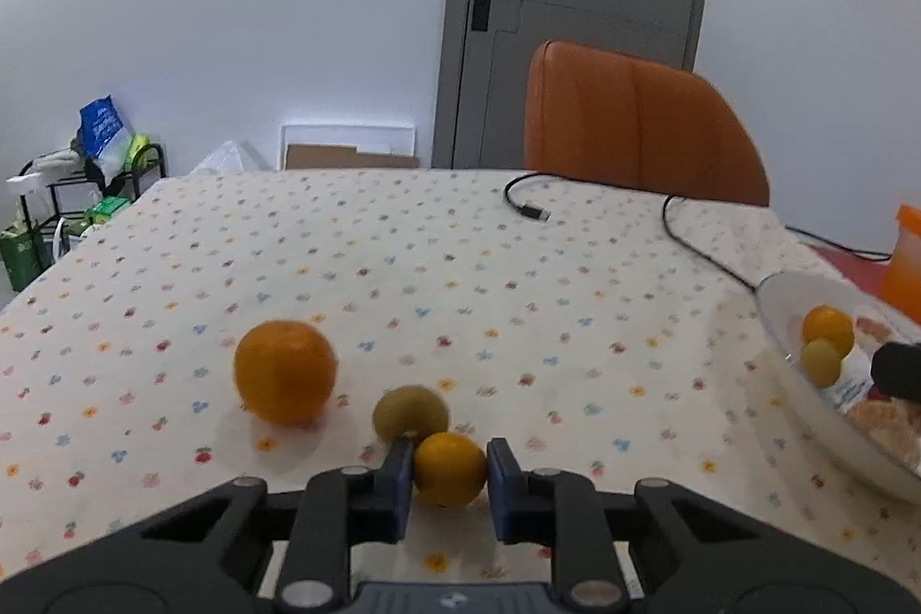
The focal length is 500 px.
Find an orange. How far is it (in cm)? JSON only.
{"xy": [283, 361], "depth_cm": 17.1}
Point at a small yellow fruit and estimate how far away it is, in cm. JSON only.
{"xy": [448, 463], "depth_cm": 14.1}
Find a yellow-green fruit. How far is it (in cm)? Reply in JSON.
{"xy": [411, 412], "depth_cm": 16.9}
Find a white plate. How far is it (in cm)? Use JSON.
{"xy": [787, 299], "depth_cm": 25.9}
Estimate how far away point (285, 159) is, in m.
1.532
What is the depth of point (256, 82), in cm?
142.2
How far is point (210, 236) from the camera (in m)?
0.321
